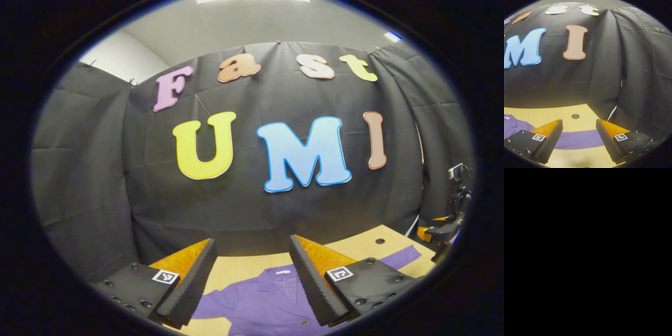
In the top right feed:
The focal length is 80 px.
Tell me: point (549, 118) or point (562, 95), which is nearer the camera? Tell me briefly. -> Of point (549, 118) and point (562, 95), nearest the camera position is point (549, 118).
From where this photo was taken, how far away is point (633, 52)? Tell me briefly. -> The distance between the lens and point (633, 52) is 49.1 centimetres.
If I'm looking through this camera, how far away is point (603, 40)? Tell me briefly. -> The depth of point (603, 40) is 53.7 centimetres.
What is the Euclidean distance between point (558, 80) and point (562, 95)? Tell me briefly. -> The Euclidean distance from point (558, 80) to point (562, 95) measures 14.2 centimetres.
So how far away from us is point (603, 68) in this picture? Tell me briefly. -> Along the camera's viewing axis, point (603, 68) is 58.9 centimetres out.
